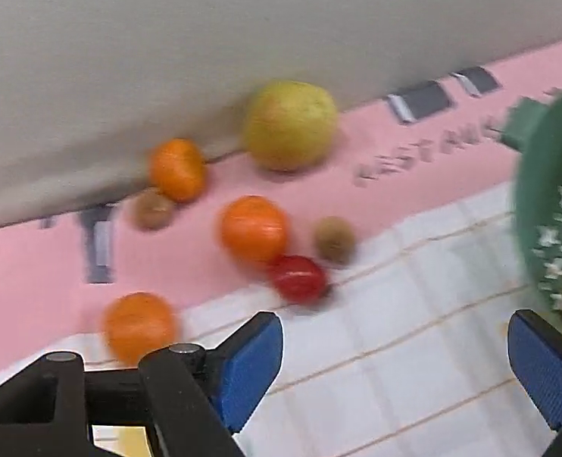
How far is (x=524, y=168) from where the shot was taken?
10.62 inches

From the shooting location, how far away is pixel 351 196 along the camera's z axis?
37.0 centimetres

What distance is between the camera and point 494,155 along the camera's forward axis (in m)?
0.357

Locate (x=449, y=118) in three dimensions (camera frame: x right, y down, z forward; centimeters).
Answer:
(12.0, -7.9, 38.6)

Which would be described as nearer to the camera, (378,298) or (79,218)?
(378,298)

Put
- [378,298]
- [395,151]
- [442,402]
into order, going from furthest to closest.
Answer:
[395,151]
[378,298]
[442,402]

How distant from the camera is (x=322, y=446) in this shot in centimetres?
28.9

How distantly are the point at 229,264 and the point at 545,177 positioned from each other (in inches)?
8.03

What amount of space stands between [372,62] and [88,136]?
8.74 inches

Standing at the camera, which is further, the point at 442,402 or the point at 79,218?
the point at 79,218

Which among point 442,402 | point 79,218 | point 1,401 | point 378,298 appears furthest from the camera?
point 79,218

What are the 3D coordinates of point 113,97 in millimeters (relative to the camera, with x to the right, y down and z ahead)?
(-125, -92, 393)

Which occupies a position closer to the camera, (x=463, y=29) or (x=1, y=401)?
(x=1, y=401)

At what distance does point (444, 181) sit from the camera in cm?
35.7

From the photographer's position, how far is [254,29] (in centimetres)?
38.0

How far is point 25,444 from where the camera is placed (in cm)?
7.2

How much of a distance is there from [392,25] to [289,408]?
0.276m

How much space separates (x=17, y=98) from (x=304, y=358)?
0.276 metres

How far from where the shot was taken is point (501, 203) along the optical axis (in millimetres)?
338

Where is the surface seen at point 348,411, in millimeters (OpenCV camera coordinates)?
(34, 99, 295)

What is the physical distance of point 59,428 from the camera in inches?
2.99

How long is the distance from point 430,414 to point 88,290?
0.236m

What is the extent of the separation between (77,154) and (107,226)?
0.201 feet
